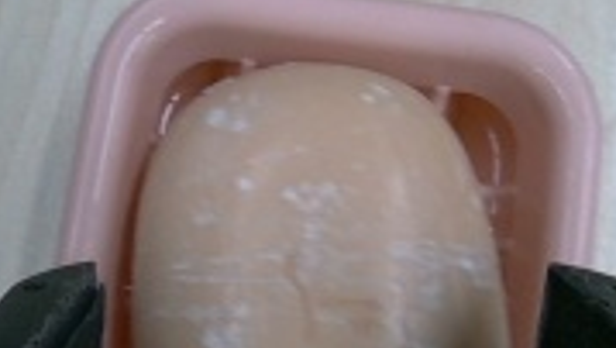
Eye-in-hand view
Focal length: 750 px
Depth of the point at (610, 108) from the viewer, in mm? Maybe 163 mm.
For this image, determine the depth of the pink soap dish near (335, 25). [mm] Looks like 127 mm.
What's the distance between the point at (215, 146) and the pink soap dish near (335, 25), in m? ~0.030 m
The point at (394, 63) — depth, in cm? About 13.2 cm.
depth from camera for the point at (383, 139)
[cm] The point at (383, 139) sits about 11.3 cm away.
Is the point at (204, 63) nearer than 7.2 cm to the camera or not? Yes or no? no
